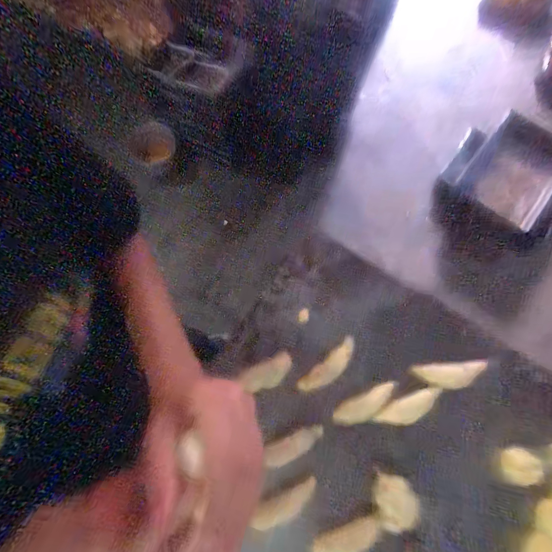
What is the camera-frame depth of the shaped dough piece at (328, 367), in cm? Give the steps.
Edges: (298, 389), (353, 339)
Real size parallel to the image plane ≈ 10.3 cm
Apparent size = √((353 − 298)² + (389 − 339)²) = 74 px
Focal length ≈ 290 px
Distance from the camera = focal length × real size ÷ apparent size = 290 × 10.3 ÷ 74 = 40.4 cm
